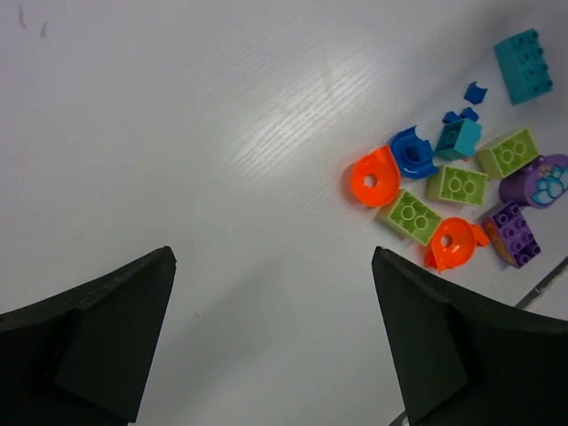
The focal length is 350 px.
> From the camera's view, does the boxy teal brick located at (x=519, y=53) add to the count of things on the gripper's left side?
no
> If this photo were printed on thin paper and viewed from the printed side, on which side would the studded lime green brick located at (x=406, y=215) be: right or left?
right
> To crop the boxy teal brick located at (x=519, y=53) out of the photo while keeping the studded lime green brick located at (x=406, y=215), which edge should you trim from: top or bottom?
top
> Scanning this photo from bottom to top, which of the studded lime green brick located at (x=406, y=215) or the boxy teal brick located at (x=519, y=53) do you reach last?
the boxy teal brick
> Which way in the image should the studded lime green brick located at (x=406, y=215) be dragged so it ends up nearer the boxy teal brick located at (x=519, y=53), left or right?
right
